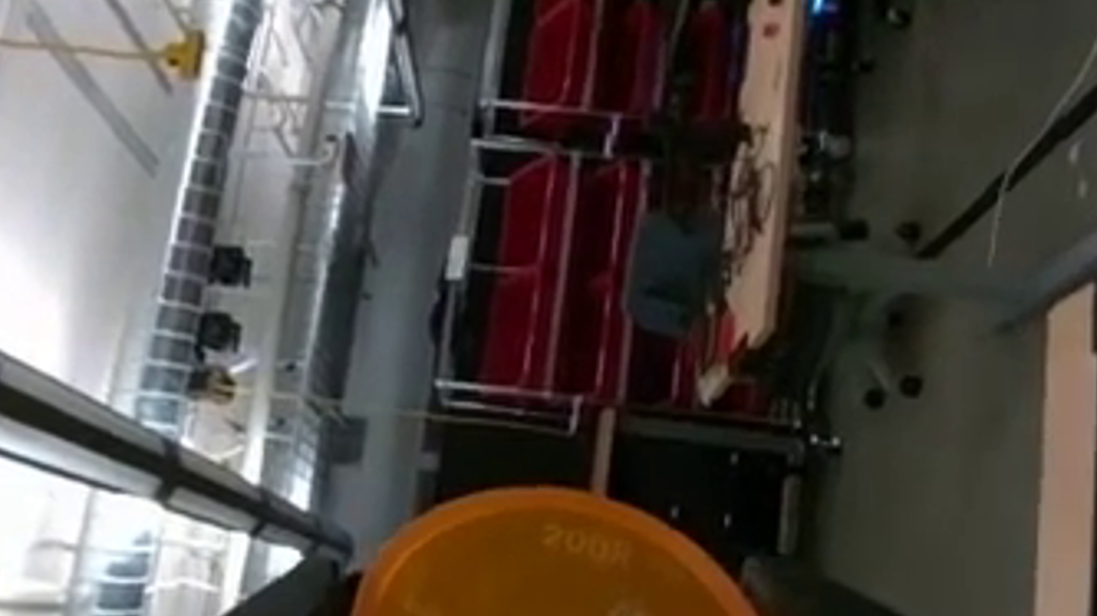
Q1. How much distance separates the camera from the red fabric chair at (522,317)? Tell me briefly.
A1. Somewhere near 491.4 cm.

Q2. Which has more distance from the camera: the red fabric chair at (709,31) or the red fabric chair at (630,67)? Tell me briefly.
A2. The red fabric chair at (630,67) is farther.

